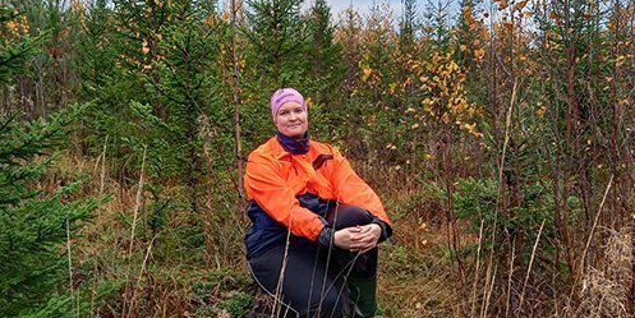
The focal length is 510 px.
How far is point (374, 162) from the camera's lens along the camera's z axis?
737cm

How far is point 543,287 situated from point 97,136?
5.07 metres

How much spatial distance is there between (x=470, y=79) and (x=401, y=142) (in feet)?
5.21

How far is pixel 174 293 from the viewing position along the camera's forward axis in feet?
10.9

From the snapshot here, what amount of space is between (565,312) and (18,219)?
236 cm

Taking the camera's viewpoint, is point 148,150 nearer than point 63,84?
Yes

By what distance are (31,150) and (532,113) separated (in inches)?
111

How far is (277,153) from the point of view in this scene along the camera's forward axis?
273 cm

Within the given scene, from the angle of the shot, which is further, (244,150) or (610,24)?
(244,150)

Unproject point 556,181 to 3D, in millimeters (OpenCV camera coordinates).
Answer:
(1439, 140, 3092)

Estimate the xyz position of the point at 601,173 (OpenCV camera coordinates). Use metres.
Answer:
(2.40, 0.12, 4.35)

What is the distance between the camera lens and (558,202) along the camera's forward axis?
317 cm

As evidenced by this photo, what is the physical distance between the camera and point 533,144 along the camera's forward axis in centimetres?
338

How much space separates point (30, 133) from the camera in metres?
2.15

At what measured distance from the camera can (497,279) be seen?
364 cm

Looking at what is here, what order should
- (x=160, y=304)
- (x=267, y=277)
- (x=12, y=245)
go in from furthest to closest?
(x=160, y=304) > (x=267, y=277) > (x=12, y=245)

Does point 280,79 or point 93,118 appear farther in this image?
point 93,118

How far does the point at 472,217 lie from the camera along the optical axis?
3.70m

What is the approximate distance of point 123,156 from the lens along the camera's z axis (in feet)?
19.4

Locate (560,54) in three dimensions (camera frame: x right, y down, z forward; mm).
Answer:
(2174, -935, 4639)

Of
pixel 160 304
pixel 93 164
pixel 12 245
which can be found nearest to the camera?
pixel 12 245

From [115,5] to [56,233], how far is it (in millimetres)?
4951

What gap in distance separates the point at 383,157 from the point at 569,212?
4.25 m
